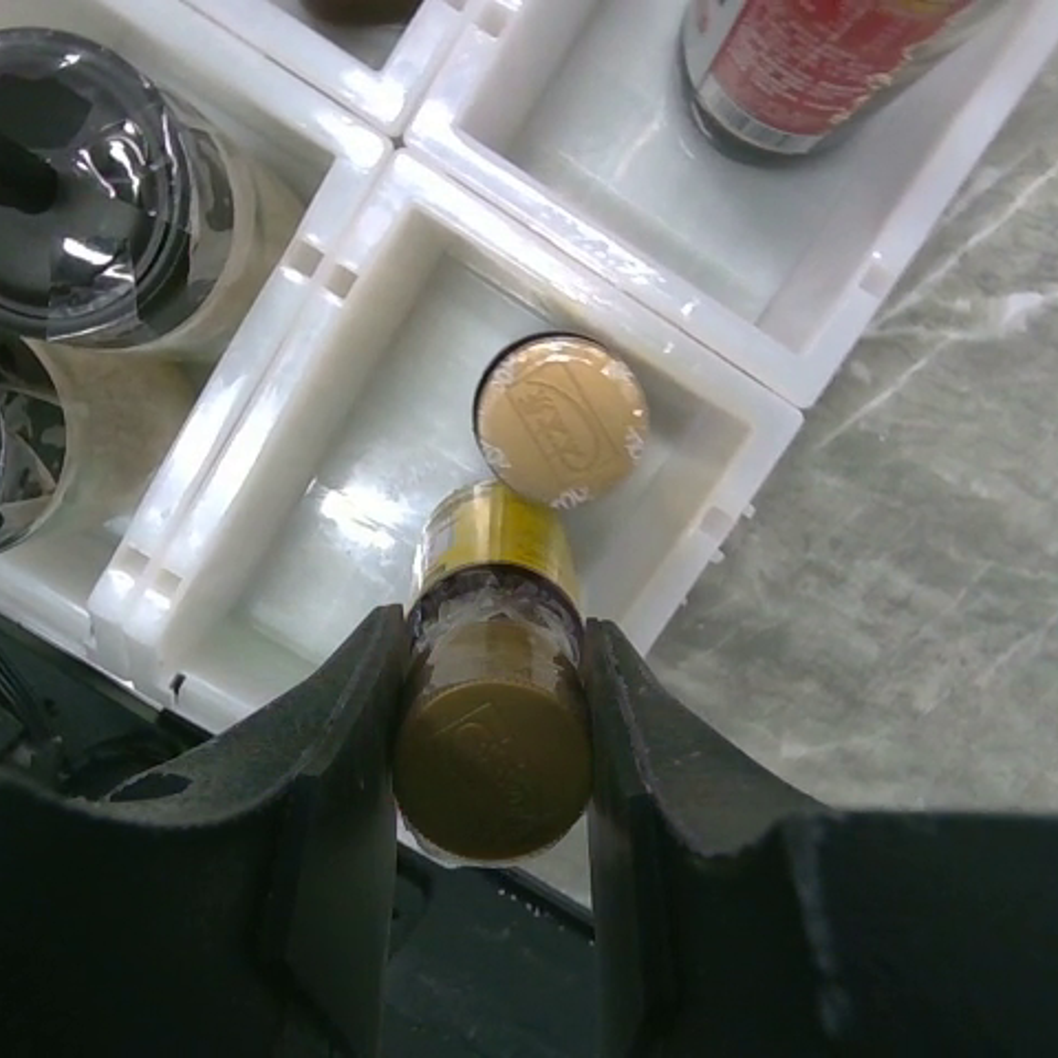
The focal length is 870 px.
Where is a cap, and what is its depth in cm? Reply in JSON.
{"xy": [560, 406], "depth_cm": 13.9}
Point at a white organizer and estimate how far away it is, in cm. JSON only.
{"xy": [552, 111], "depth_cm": 27.6}
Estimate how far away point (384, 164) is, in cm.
20.5
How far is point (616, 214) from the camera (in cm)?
28.0
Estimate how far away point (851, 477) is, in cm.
29.7
